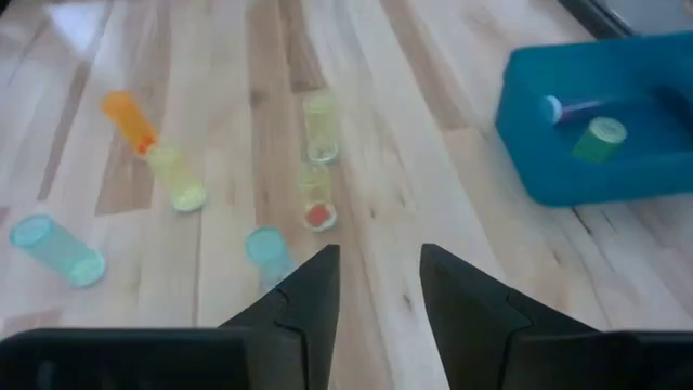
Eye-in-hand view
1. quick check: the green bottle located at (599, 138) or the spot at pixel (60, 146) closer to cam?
green bottle located at (599, 138)
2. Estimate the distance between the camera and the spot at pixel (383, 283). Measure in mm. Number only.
254
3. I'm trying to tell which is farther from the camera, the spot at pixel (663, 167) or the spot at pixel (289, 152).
spot at pixel (289, 152)
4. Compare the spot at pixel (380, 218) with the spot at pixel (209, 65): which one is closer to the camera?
spot at pixel (380, 218)
